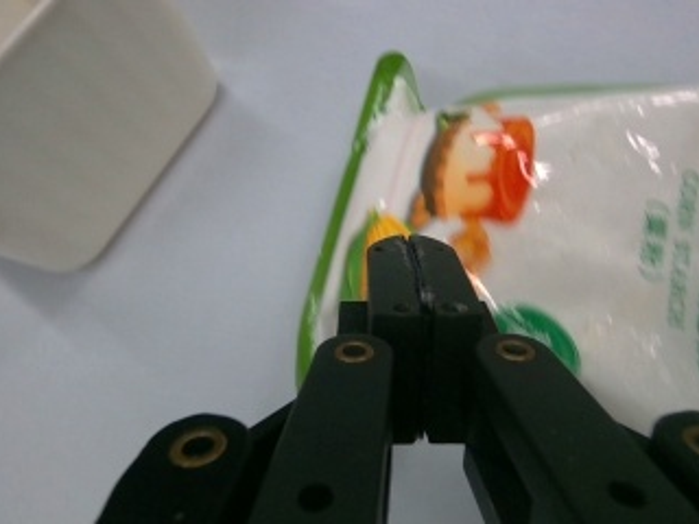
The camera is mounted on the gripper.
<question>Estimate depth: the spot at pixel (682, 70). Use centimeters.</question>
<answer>Roughly 18.4 centimeters.</answer>
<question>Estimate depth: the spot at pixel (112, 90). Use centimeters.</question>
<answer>Roughly 19.9 centimeters.</answer>
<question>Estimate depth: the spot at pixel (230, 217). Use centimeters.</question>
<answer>Roughly 22.6 centimeters.</answer>
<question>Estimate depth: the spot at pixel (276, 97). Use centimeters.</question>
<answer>Roughly 25.1 centimeters.</answer>
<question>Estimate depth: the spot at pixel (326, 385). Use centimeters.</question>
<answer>Roughly 6.6 centimeters.</answer>
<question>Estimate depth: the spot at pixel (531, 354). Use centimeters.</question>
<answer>Roughly 7.1 centimeters.</answer>
